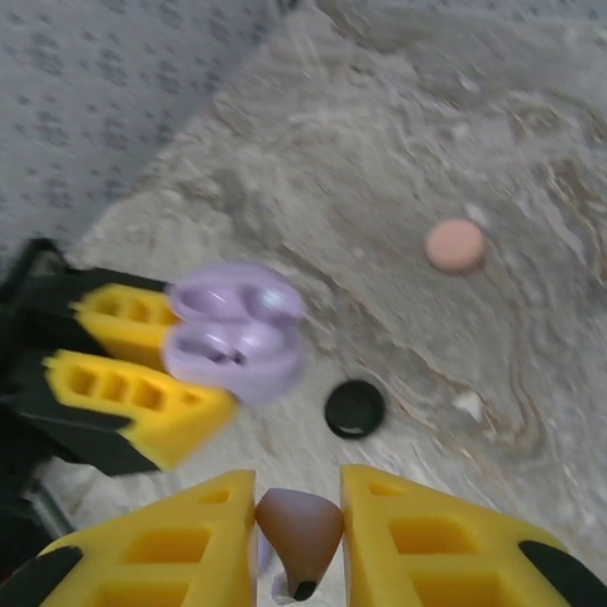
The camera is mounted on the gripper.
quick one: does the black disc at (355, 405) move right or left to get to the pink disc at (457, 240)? right
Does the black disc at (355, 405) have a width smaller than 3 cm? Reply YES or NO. NO
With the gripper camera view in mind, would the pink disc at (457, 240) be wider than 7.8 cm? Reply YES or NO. NO
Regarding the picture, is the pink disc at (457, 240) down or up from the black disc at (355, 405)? up
